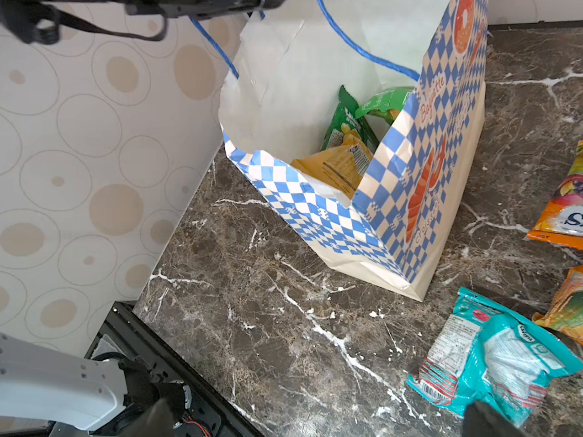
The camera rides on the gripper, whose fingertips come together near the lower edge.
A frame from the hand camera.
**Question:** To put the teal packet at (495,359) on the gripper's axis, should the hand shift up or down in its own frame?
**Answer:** down

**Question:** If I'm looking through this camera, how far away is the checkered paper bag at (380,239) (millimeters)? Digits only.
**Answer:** 250

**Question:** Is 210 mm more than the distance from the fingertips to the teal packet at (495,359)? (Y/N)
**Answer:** N

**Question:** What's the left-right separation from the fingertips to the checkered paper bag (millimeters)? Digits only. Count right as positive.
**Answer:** 48

